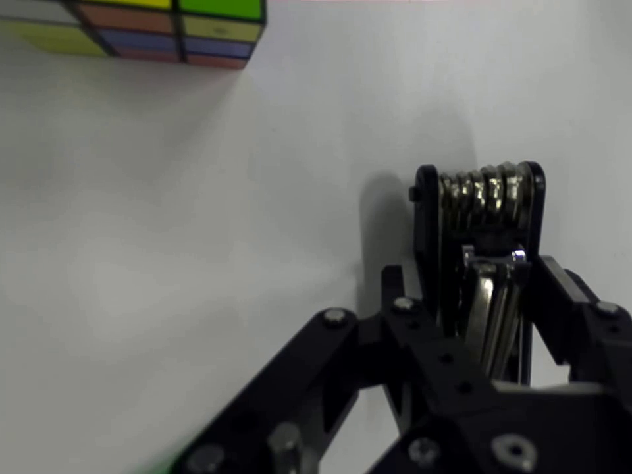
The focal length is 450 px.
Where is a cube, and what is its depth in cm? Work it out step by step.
Location: (193, 31)
Edge pixels: (16, 34), (261, 34)
Apparent size = 261 - 16 = 245 px
Actual size: about 5.7 cm
Distance from the camera = focal length * actual size / apparent size = 450 * 5.7 / 245 = 10.5 cm
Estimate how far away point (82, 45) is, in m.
0.113
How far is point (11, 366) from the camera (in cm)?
13.3
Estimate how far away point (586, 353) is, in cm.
11.2
